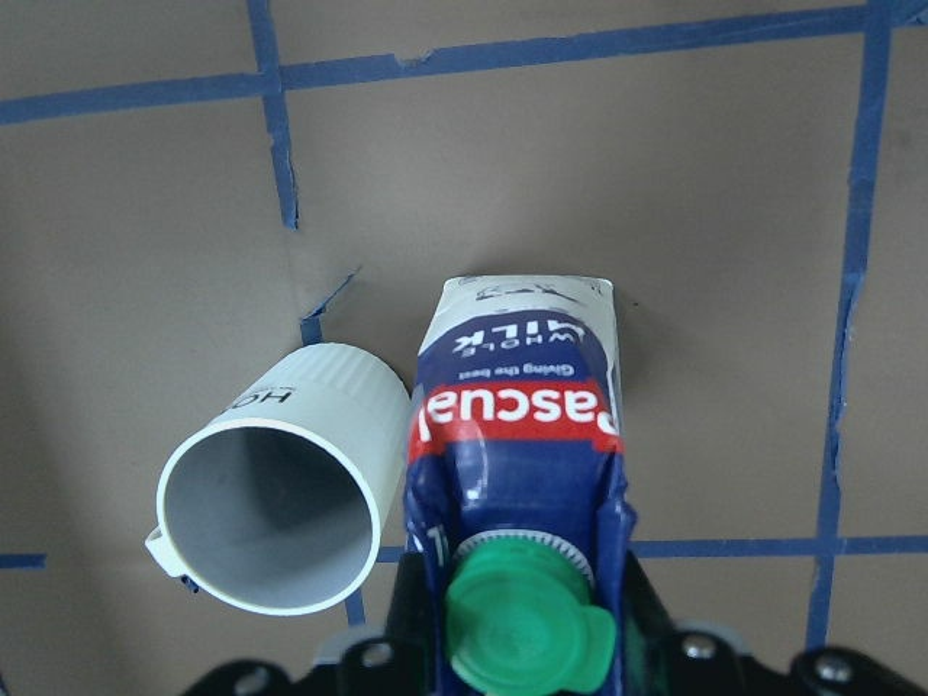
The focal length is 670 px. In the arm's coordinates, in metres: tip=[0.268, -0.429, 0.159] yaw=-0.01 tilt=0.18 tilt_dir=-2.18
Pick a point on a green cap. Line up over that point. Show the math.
Green cap: pixel (527, 634)
Going straight down, the gripper lands at: (516, 590)
Gap right in the picture ≈ 0.003 m
Gap up in the picture ≈ 0.009 m, ignoring height (the point only appears below the landing spot because of the viewpoint)
Picture right, in the arm's axes = (cos(yaw), sin(yaw)) = (cos(-0.01), sin(-0.01)) = (1.000, -0.010)
Picture up, in the arm's axes = (-sin(yaw), cos(yaw)) = (0.010, 1.000)
Move = gap right × picture right + gap up × picture up = 0.003 × (1.000, -0.010) + 0.009 × (0.010, 1.000) = (0.003, 0.009) m
New position = tip + move = (0.268, -0.429) + (0.003, 0.009) = (0.271, -0.420) m
Distance to move = √(0.003² + 0.009²) = 0.009 m
Lined up already (within 0.02 m)? 0.009 < 0.02, so yes
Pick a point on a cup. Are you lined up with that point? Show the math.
Cup: pixel (276, 496)
Going straight down, the gripper lands at: (516, 590)
Gap right in the picture ≈ -0.117 m
Gap up in the picture ≈ -0.048 m, ignoring height (the point only appears above the landing spot because of the viewpoint)
Picture right, in the arm's axes = (cos(yaw), sin(yaw)) = (cos(-0.01), sin(-0.01)) = (1.000, -0.010)
Picture up, in the arm's axes = (-sin(yaw), cos(yaw)) = (0.010, 1.000)
Move = gap right × picture right + gap up × picture up = -0.117 × (1.000, -0.010) + (-0.048) × (0.010, 1.000) = (-0.117, -0.047) m
New position = tip + move = (0.268, -0.429) + (-0.117, -0.047) = (0.151, -0.476) m
Distance to move = √((-0.117)² + (-0.047)²) = 0.126 m
Lined up (within 0.02 m)? 0.126 ≥ 0.02, so no
